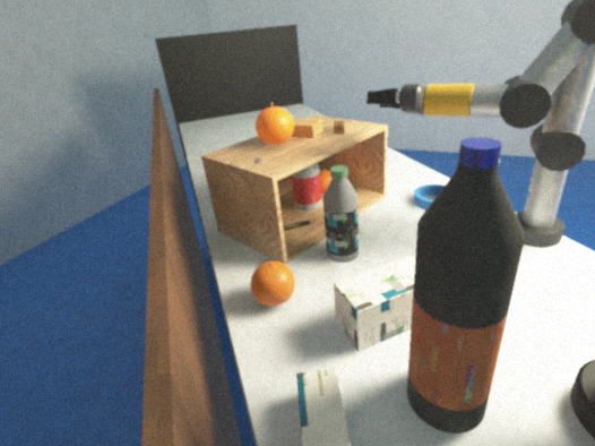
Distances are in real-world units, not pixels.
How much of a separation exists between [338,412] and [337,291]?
0.16 m

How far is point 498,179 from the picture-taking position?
288mm

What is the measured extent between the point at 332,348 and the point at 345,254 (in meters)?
0.20

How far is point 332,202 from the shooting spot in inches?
24.80

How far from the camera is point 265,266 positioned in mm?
588

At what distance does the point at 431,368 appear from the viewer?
36.9 cm

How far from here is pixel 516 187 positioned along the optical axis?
8.044ft

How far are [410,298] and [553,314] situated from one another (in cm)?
22.3

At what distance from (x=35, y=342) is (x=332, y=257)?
62.82 inches

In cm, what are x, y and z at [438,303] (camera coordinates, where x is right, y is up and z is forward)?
(12.7, -7.3, 32.8)

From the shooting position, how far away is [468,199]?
0.29 meters

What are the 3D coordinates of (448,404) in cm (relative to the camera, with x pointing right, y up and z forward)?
(15.6, -18.7, 38.0)

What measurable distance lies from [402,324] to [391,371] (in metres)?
0.07

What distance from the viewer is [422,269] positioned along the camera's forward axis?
1.090 feet

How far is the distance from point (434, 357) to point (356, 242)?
334mm

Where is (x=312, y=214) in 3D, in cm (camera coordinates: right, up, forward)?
(3.7, 1.9, 84.2)

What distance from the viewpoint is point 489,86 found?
22.24 inches

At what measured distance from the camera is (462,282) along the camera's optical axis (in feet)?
0.99
